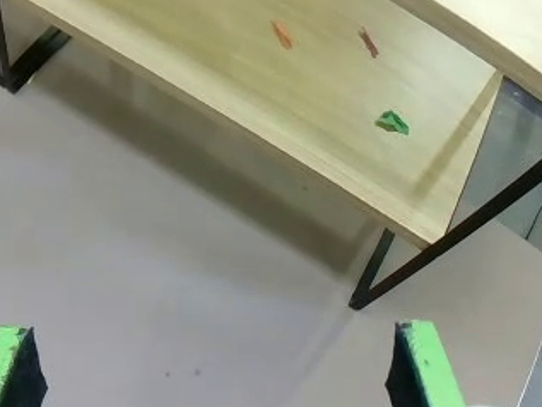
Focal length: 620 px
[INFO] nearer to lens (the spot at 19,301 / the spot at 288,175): the spot at 19,301
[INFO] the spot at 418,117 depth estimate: 0.474 meters
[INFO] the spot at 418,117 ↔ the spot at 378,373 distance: 0.238 meters
